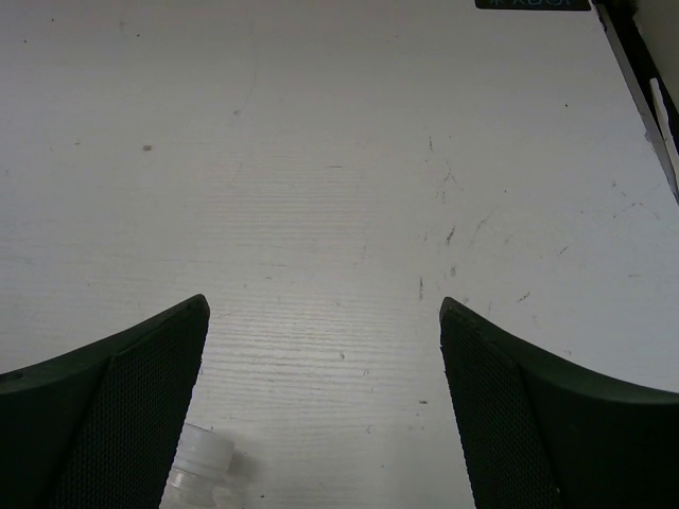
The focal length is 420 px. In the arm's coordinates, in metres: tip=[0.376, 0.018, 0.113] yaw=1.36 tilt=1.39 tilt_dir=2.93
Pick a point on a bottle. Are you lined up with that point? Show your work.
Bottle: pixel (204, 455)
Spot straight below the gripper: (330, 374)
Offset right in the image ≈ -0.052 m
Offset up in the image ≈ -0.046 m
Image right, in the arm's axes = (cos(yaw), sin(yaw)) = (cos(1.36), sin(1.36)) = (0.209, 0.978)
Image up, in the arm's axes = (-sin(yaw), cos(yaw)) = (-0.978, 0.209)
Move = offset right * image right + offset up * image up = -0.052 * (0.209, 0.978) + (-0.046) * (-0.978, 0.209) = (0.034, -0.060) m
Goal = tip + move = (0.376, 0.018) + (0.034, -0.060) = (0.410, -0.042) m
Distance to move = sqrt(0.034^2 + (-0.060)^2) = 0.069 m
Lined up (within 0.02 m)? 0.069 >= 0.02, so no
